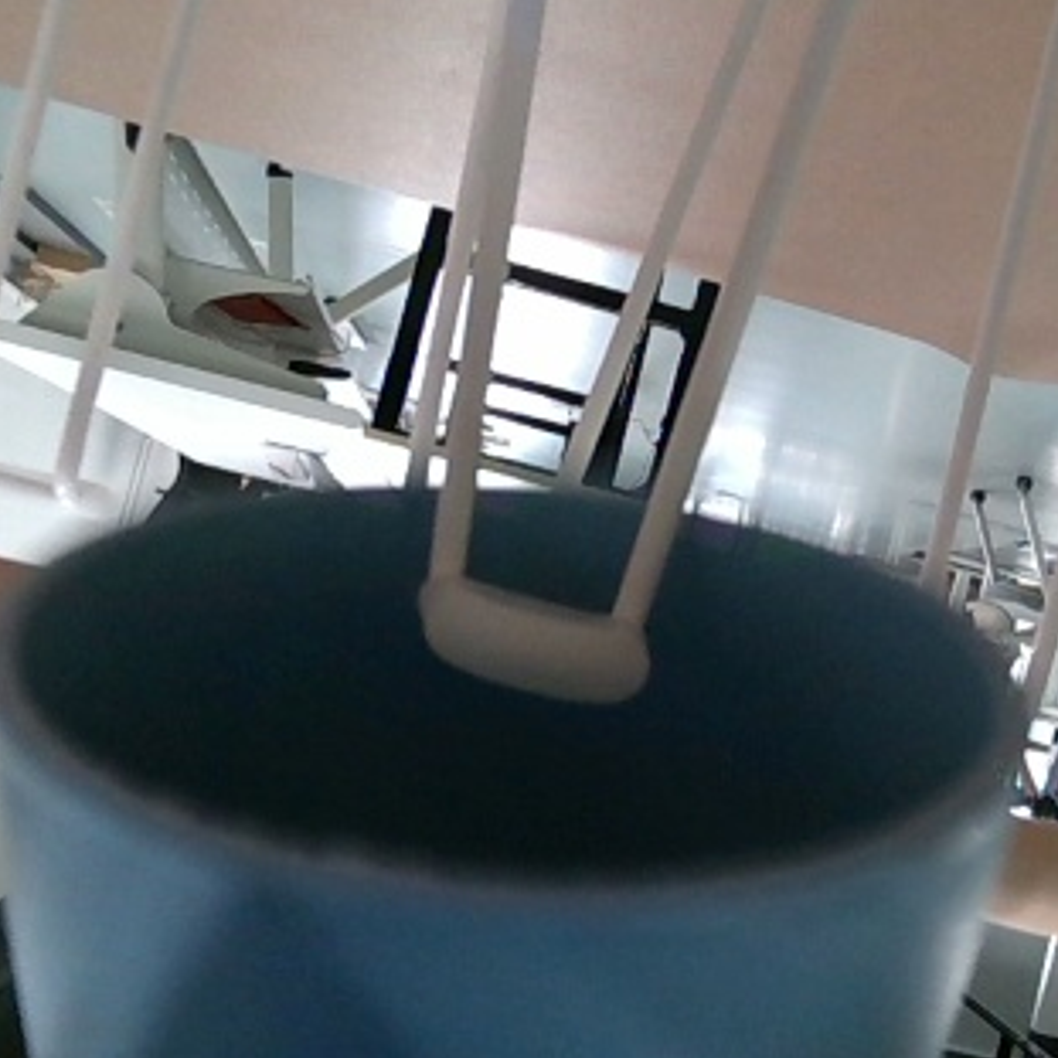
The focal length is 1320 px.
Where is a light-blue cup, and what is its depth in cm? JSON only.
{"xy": [488, 1029], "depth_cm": 10.9}
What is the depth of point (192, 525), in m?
0.16
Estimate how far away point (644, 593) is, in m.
0.17
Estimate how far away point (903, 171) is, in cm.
37.2
